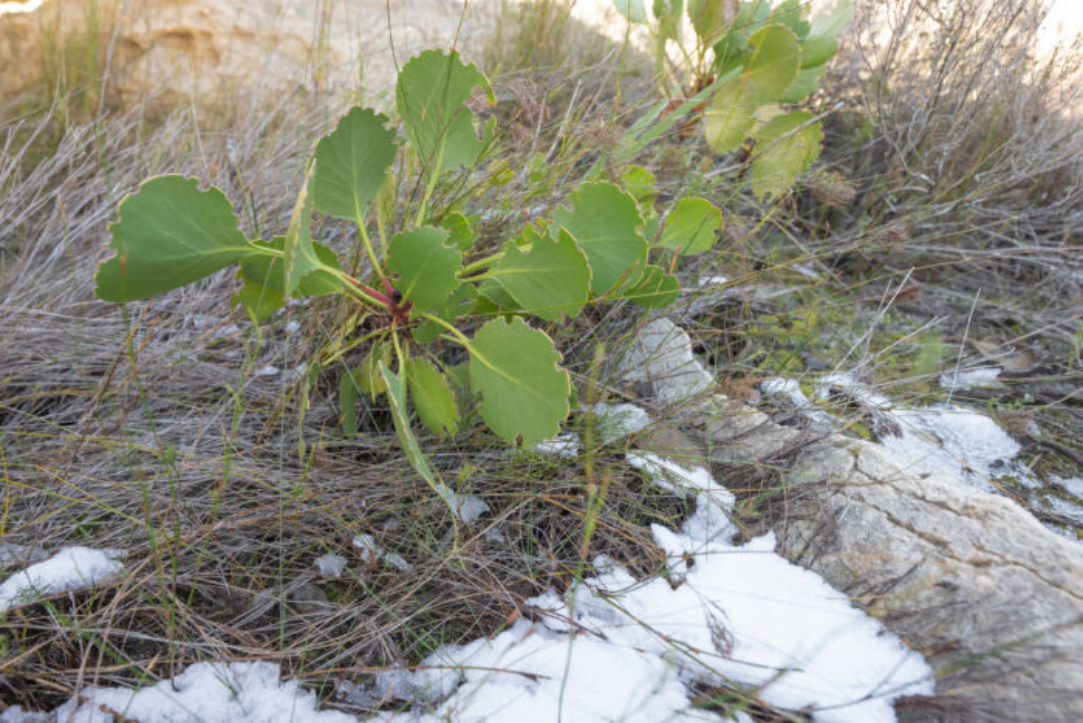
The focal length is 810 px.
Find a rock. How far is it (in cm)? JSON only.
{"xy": [664, 364], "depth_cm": 97.1}
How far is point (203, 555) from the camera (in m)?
0.739
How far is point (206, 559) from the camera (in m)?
0.752
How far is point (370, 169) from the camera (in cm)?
76.9
